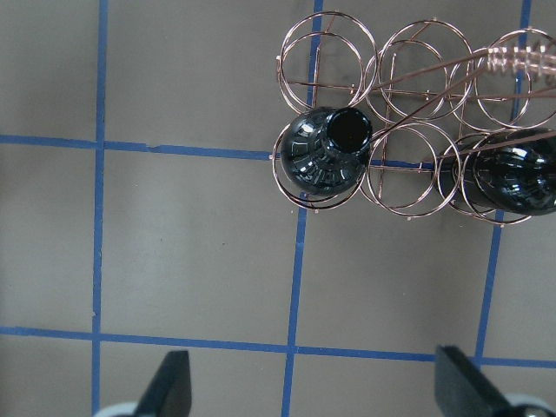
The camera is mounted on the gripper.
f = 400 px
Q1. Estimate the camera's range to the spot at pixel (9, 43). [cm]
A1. about 45.6 centimeters

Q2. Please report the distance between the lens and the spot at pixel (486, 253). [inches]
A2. about 19.4 inches

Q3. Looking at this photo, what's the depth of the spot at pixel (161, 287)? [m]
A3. about 0.494 meters

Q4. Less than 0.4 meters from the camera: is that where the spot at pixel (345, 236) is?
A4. no

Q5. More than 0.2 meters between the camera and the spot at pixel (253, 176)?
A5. yes

